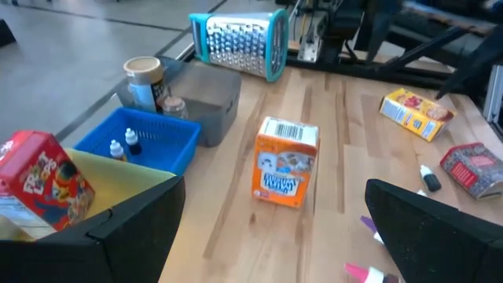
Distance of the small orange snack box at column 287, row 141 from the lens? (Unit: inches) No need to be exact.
The camera is 11 in from the small orange snack box at column 287, row 141.
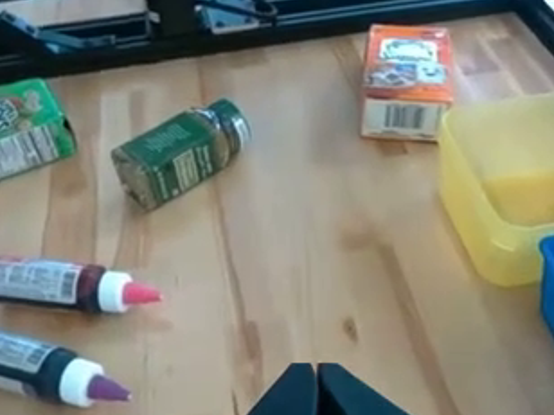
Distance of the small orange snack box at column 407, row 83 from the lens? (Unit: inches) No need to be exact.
The camera is 19 in from the small orange snack box at column 407, row 83.
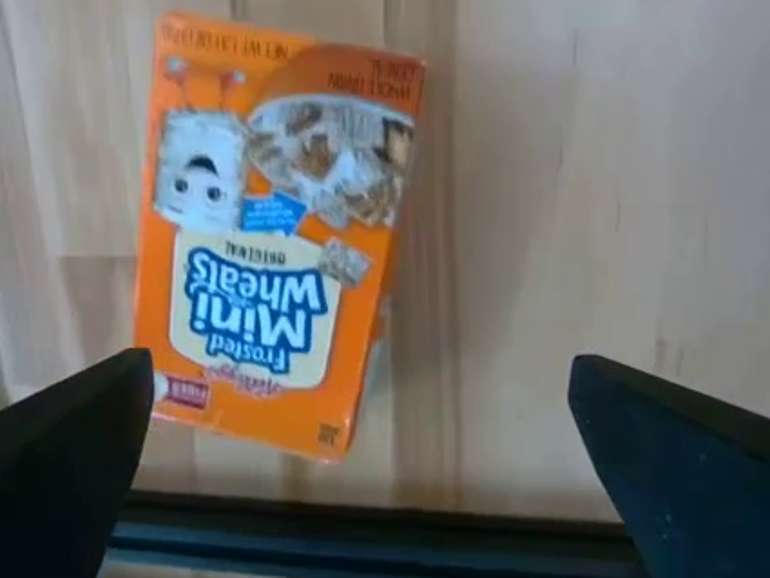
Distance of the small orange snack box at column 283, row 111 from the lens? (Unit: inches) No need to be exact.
The camera is 6 in from the small orange snack box at column 283, row 111.
